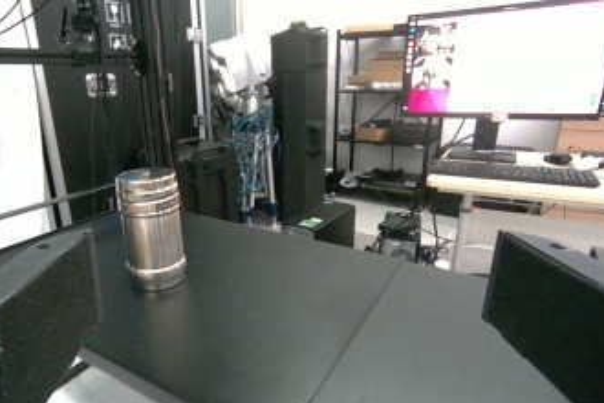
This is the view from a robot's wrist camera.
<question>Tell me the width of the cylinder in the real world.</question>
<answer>3.9 cm</answer>
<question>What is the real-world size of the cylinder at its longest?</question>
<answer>8.3 cm</answer>
